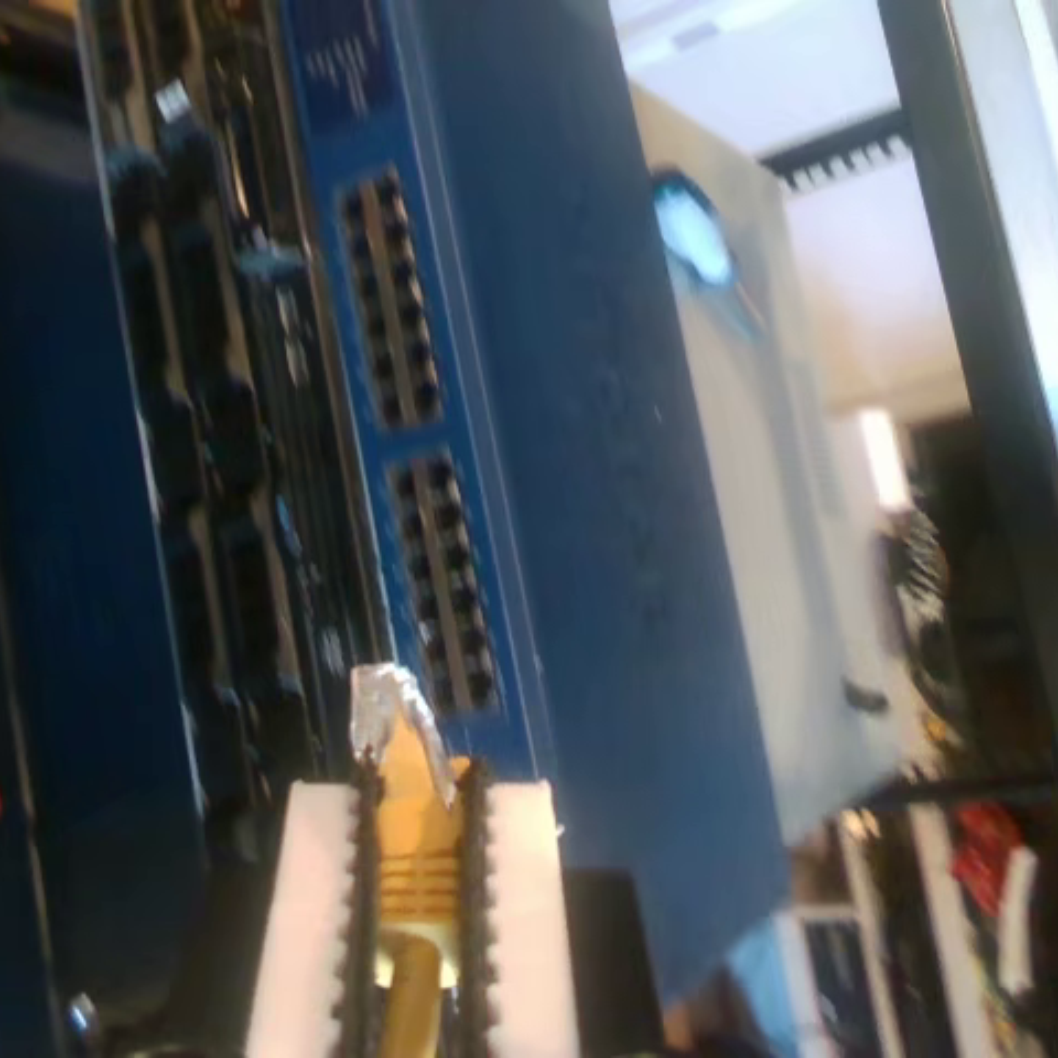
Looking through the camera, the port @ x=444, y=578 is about 43.9 centimetres away.
